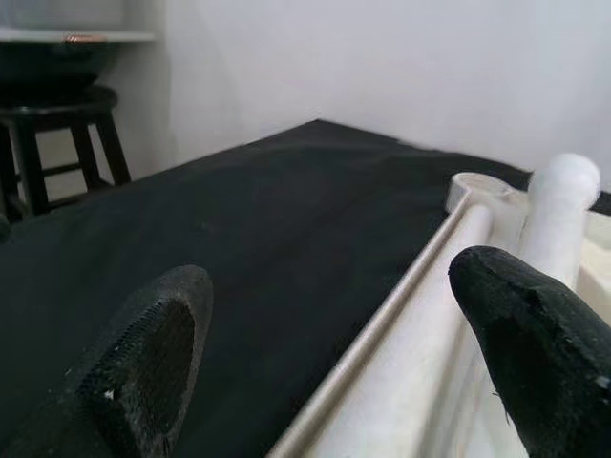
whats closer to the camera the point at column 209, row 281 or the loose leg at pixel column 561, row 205 the point at column 209, row 281
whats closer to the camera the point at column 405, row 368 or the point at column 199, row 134 the point at column 405, row 368
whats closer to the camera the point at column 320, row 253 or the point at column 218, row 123 the point at column 320, row 253
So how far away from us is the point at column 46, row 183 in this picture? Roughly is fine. 0.84 m
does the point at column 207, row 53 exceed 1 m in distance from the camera no
